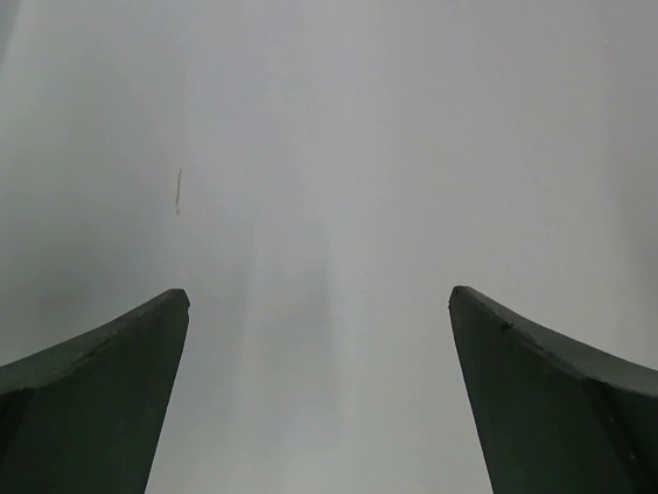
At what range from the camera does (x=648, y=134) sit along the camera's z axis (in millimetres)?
396

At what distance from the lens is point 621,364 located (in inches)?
3.34

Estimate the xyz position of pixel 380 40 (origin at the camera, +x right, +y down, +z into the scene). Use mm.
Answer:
(35, -141, 310)

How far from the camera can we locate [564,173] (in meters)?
0.34

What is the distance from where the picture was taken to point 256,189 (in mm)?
248

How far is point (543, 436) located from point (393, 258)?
18.3cm

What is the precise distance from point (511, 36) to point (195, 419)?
0.36 m

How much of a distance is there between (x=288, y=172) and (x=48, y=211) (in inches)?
4.78

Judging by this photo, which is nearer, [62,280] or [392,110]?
[62,280]

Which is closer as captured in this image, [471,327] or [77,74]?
[471,327]

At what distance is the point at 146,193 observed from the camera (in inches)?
8.92

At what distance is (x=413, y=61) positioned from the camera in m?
0.32

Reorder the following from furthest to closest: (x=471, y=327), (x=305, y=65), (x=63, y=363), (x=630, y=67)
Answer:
(x=630, y=67), (x=305, y=65), (x=471, y=327), (x=63, y=363)

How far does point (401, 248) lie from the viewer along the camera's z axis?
0.27 m

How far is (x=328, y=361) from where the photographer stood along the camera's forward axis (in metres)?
0.24

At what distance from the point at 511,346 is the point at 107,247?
185mm

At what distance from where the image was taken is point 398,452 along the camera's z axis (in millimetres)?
241

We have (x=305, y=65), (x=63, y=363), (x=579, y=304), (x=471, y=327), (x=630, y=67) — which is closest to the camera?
(x=63, y=363)

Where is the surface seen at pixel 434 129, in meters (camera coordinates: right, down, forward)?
(0.071, -0.079, 0.307)

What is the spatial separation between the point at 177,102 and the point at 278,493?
0.21 metres

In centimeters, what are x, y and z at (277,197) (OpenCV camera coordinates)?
(-2.9, -2.7, 25.2)

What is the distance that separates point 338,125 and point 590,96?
24.1cm
